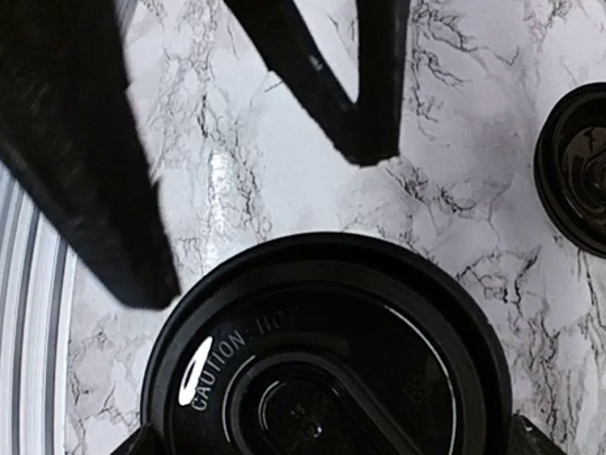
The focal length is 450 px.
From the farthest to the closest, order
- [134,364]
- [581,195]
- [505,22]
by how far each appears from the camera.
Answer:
[505,22] → [134,364] → [581,195]

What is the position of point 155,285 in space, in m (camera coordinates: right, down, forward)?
(-0.021, 0.008, 0.062)

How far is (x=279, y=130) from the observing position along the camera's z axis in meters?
0.245

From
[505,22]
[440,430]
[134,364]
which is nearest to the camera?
[440,430]

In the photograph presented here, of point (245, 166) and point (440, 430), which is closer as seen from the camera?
point (440, 430)

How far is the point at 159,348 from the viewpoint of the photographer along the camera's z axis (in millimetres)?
97

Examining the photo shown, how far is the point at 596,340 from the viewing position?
0.608ft

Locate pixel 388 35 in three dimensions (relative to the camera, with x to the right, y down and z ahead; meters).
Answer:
(0.018, -0.042, 0.092)

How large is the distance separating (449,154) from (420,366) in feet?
0.533

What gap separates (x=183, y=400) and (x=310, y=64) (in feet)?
0.282

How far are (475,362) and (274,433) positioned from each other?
45mm

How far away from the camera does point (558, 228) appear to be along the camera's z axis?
19.1 cm

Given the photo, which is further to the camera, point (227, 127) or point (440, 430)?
point (227, 127)

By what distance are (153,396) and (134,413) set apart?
0.478 ft

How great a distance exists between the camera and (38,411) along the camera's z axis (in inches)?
8.69

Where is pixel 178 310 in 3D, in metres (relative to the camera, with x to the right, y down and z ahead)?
(-0.029, 0.019, 0.100)

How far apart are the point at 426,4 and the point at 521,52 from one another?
0.069 m

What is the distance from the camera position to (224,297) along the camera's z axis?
0.095 meters

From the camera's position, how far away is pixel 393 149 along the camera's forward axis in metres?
0.108

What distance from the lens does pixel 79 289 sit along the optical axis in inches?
9.31

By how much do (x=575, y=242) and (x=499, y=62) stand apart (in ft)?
0.387

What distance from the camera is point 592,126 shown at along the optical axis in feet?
0.634
